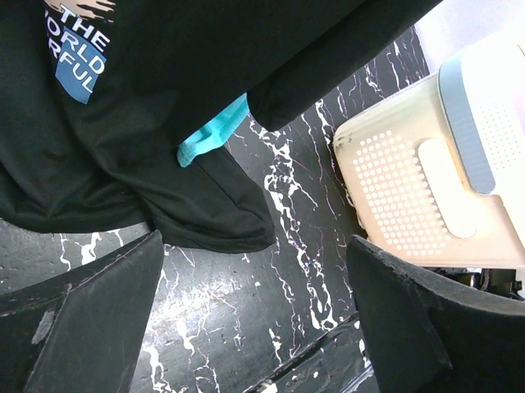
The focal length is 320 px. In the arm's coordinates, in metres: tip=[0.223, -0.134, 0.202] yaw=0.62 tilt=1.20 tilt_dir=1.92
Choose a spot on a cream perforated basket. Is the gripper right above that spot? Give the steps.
Cream perforated basket: at (431, 160)
Going straight down, the gripper lands at: (139, 258)
Offset right in the image ≈ 0.261 m
Offset up in the image ≈ 0.109 m
Image right, in the arm's axes = (cos(yaw), sin(yaw)) = (cos(0.62), sin(0.62)) = (0.814, 0.581)
Image up, in the arm's axes = (-sin(yaw), cos(yaw)) = (-0.581, 0.814)
Move = offset right × image right + offset up × image up = 0.261 × (0.814, 0.581) + 0.109 × (-0.581, 0.814) = (0.149, 0.240) m
Goal = tip + move = (0.223, -0.134) + (0.149, 0.240) = (0.372, 0.106) m
Distance to move = √(0.149² + 0.240²) = 0.282 m
Lined up (within 0.02 m)? 0.282 ≥ 0.02, so no
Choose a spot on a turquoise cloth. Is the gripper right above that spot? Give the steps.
Turquoise cloth: at (214, 134)
Going straight down, the gripper lands at: (139, 258)
Offset right in the image ≈ 0.051 m
Offset up in the image ≈ 0.123 m
Image right, in the arm's axes = (cos(yaw), sin(yaw)) = (cos(0.62), sin(0.62)) = (0.814, 0.581)
Image up, in the arm's axes = (-sin(yaw), cos(yaw)) = (-0.581, 0.814)
Move = offset right × image right + offset up × image up = 0.051 × (0.814, 0.581) + 0.123 × (-0.581, 0.814) = (-0.030, 0.130) m
Goal = tip + move = (0.223, -0.134) + (-0.030, 0.130) = (0.193, -0.004) m
Distance to move = √((-0.030)² + 0.130²) = 0.133 m
Lined up (within 0.02 m)? 0.133 ≥ 0.02, so no
